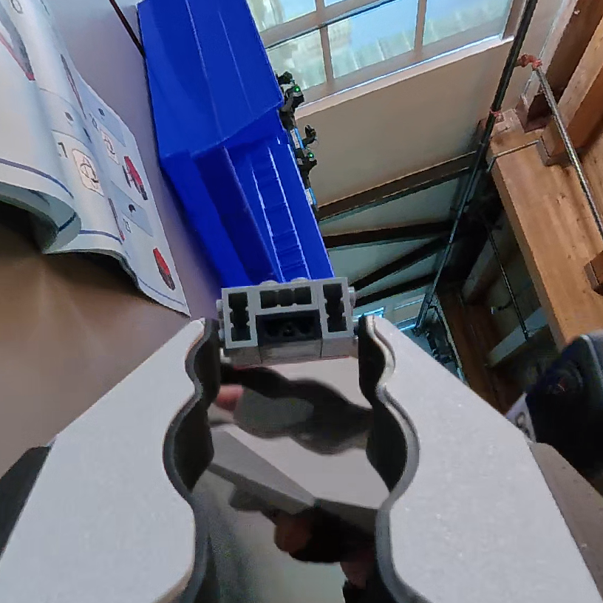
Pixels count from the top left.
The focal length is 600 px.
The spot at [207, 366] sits 119 millimeters from the camera.
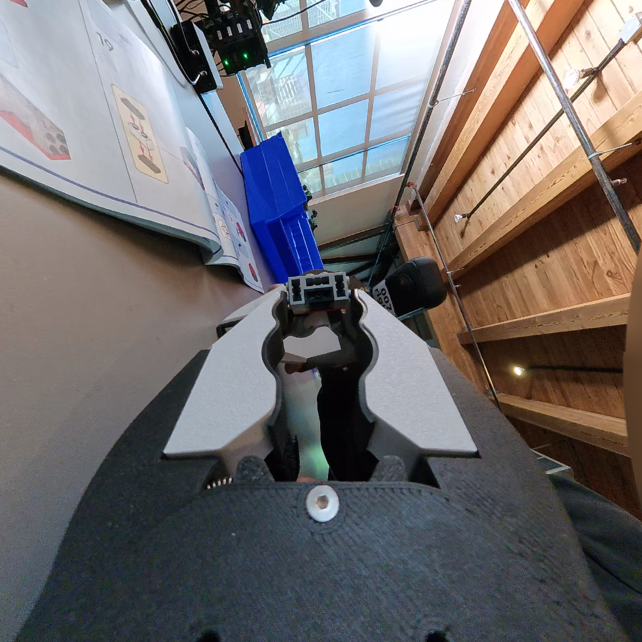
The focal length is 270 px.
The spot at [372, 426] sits 71 millimeters from the camera.
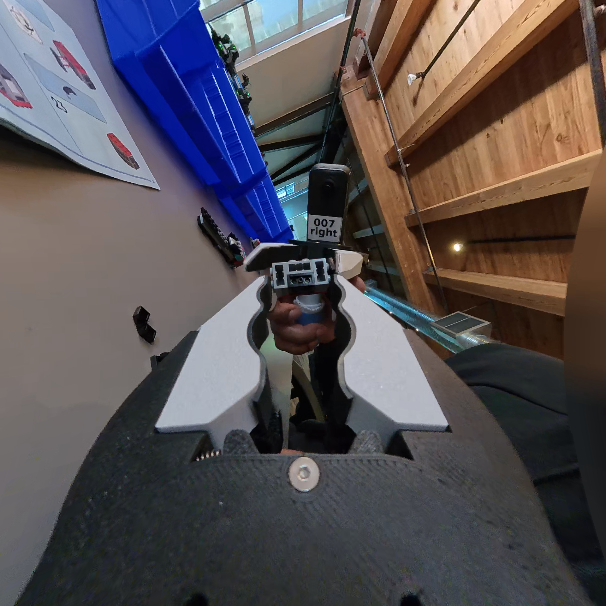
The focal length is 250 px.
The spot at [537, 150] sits 2483 millimeters from the camera.
